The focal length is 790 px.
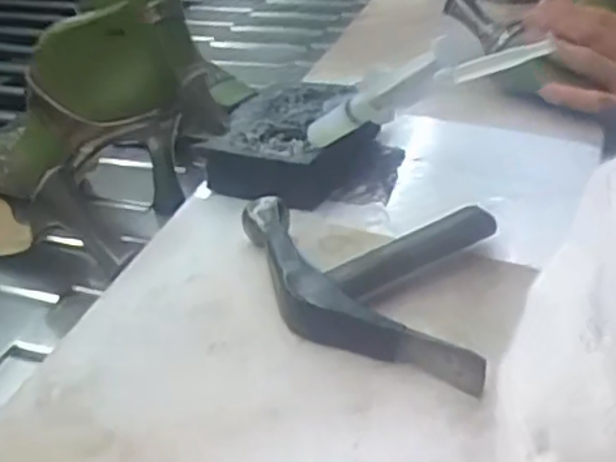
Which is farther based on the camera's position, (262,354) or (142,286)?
(142,286)

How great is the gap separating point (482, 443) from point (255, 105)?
31.5cm

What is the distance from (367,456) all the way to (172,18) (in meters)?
0.56

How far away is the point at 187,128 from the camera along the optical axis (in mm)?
689

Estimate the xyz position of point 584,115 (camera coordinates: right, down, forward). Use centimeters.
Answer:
(20.4, -8.6, 59.4)

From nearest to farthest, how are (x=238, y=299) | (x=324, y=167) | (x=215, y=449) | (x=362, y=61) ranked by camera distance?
(x=215, y=449) → (x=238, y=299) → (x=324, y=167) → (x=362, y=61)

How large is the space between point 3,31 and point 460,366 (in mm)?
972

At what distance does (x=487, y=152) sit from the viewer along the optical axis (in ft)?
1.84

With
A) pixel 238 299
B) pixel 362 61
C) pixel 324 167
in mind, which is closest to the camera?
pixel 238 299

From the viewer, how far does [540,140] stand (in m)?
0.58

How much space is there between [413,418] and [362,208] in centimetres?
18.2

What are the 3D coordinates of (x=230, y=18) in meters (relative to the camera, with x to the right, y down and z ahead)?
(-0.107, -0.291, 1.078)

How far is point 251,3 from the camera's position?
1.14 metres

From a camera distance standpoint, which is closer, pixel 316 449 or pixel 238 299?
pixel 316 449

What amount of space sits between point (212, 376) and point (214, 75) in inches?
17.93

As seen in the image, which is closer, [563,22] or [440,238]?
[440,238]

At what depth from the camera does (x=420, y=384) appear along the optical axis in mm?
363

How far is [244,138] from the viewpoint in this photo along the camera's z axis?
51.6 centimetres

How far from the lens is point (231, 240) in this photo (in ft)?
1.53

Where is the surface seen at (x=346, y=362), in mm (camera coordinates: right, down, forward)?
(18, 62, 376)

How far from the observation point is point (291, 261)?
41.0 cm

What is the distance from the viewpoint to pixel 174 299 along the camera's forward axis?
42.1cm

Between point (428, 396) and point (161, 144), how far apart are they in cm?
31.6
